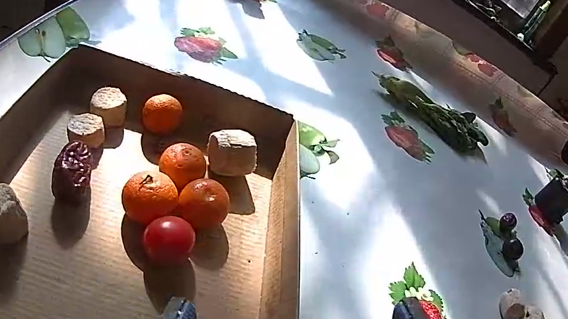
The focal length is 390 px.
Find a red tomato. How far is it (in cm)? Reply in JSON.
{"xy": [168, 239], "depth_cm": 21.1}
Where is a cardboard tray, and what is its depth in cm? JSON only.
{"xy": [37, 314], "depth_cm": 17.1}
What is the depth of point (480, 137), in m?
0.537
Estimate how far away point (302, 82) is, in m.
0.446
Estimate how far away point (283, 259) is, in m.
0.241
